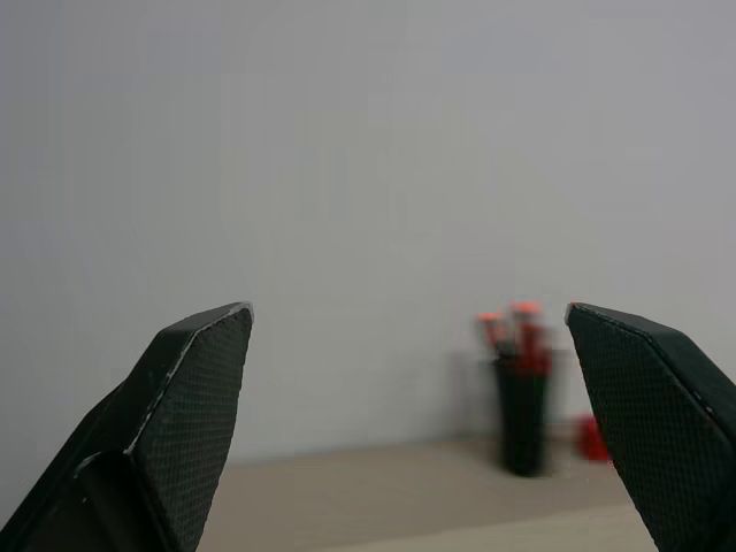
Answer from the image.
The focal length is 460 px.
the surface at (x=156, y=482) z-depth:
6.0 centimetres
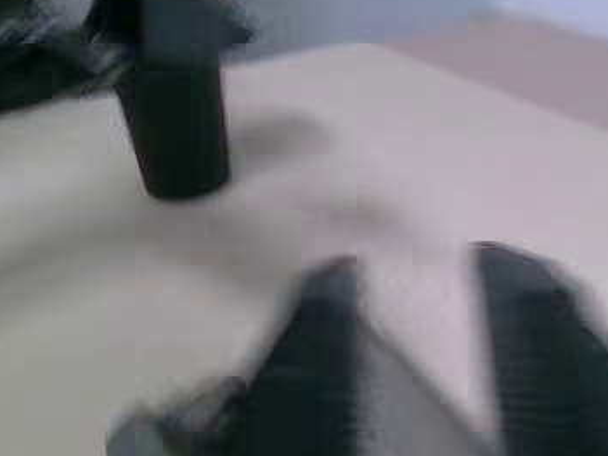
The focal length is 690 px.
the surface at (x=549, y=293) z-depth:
7.8 centimetres
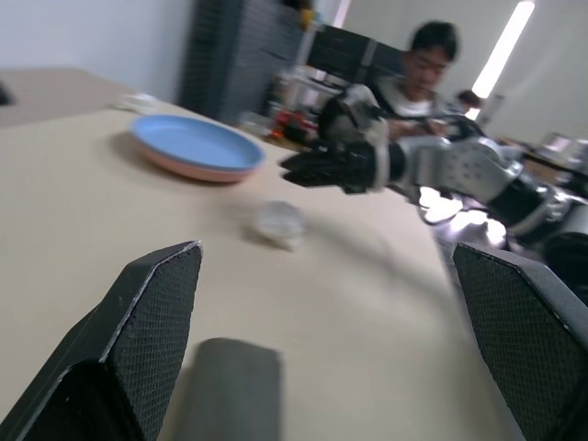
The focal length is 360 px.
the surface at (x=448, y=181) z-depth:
40.3 centimetres
